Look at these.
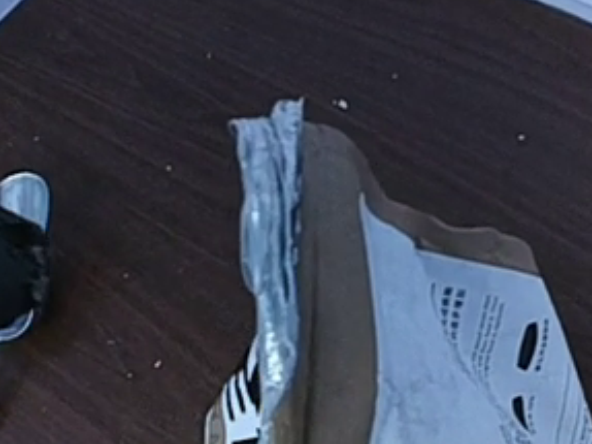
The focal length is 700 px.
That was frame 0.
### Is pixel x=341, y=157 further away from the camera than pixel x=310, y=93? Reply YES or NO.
NO.

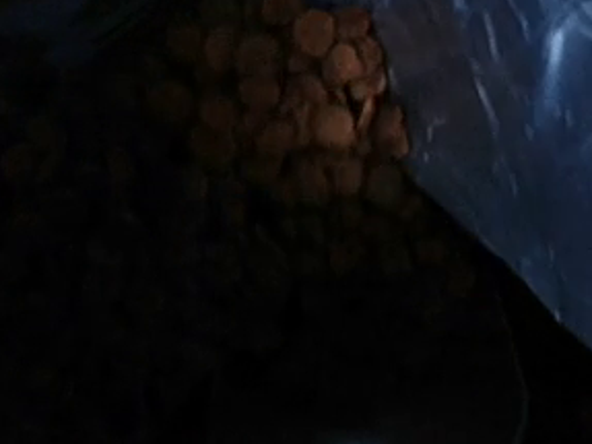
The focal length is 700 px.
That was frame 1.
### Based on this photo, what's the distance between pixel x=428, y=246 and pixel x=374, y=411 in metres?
0.034 metres.

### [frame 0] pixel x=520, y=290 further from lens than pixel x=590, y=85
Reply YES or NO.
NO.

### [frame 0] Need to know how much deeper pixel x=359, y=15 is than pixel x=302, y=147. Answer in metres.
0.412 metres.

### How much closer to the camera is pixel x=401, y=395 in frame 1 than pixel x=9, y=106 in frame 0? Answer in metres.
0.469 metres.

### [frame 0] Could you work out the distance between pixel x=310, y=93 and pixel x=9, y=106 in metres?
0.277 metres.

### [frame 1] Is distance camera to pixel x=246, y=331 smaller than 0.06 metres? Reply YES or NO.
NO.

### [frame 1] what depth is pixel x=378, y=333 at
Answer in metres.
0.136 metres.

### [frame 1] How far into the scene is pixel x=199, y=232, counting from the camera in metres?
0.137 metres.

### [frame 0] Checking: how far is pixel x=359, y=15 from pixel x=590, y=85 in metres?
0.204 metres.

